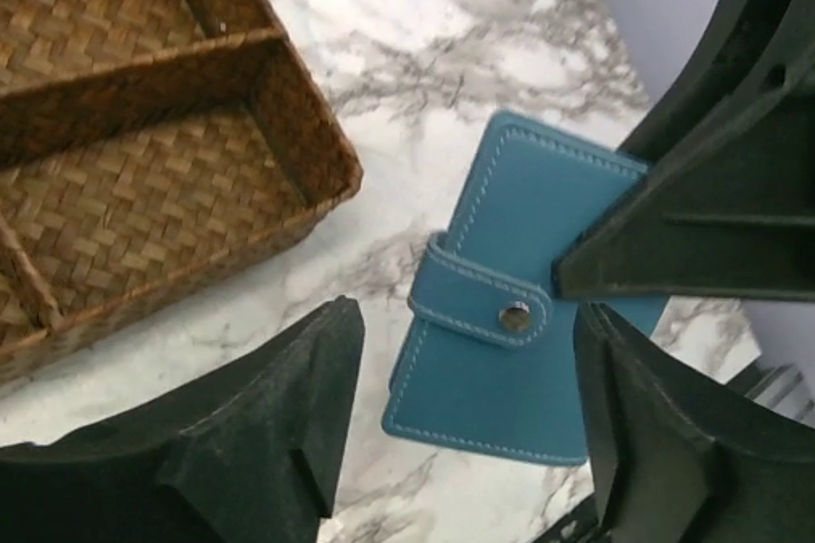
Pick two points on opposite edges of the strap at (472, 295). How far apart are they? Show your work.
Actual span ≈ 4.2 cm
Opposite edges: (418, 268), (544, 331)
Apparent span = √((544 - 418)² + (331 - 268)²) = 141 px
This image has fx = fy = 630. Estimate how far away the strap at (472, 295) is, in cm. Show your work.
Depth = focal length · actual span / apparent span = 630 · 4.2 / 141 = 18.8 cm
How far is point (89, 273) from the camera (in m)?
0.311
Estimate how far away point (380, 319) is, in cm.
39.8
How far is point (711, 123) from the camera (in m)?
0.173
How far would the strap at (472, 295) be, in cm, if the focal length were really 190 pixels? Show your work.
Depth = focal length · actual span / apparent span = 190 · 4.2 / 141 = 5.7 cm
